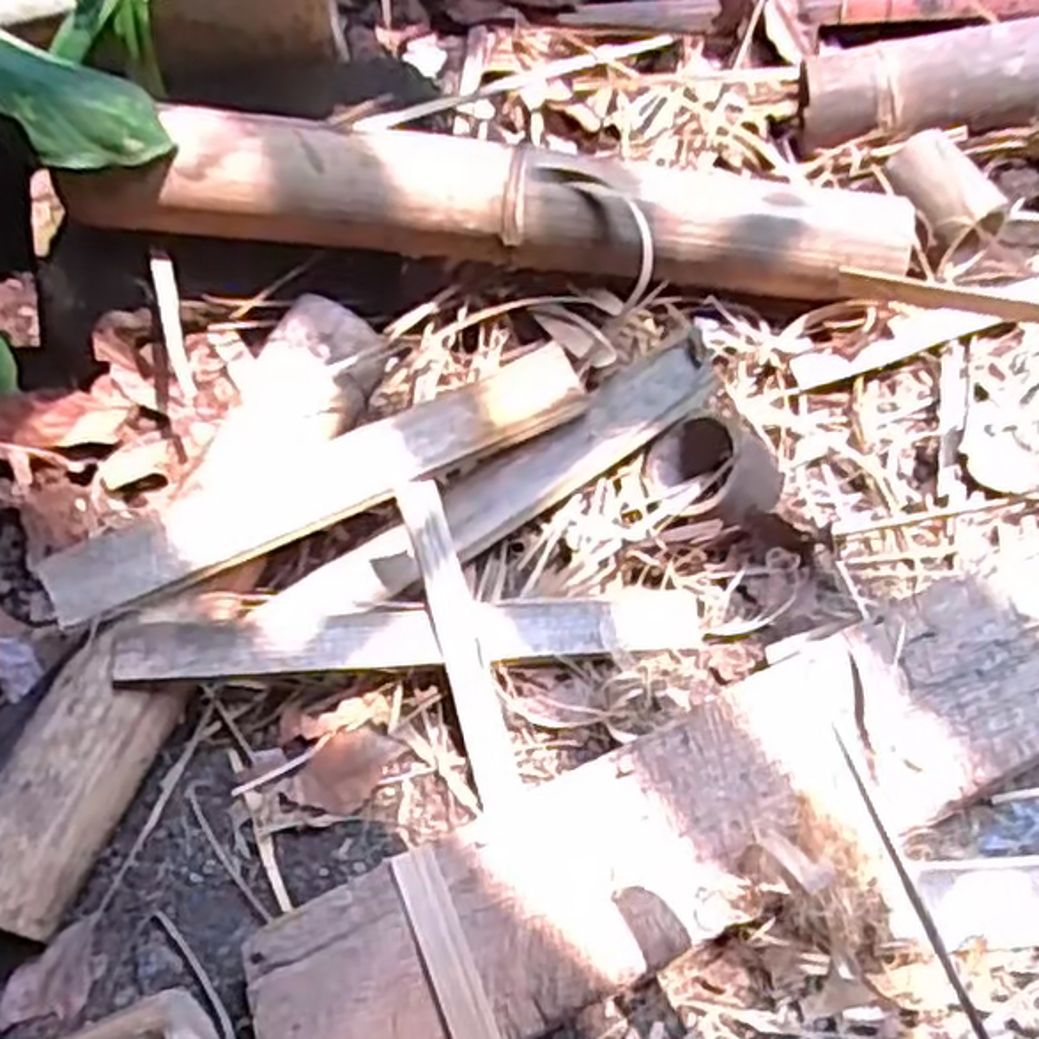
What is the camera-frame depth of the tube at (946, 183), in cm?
76.7
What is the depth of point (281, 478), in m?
0.66
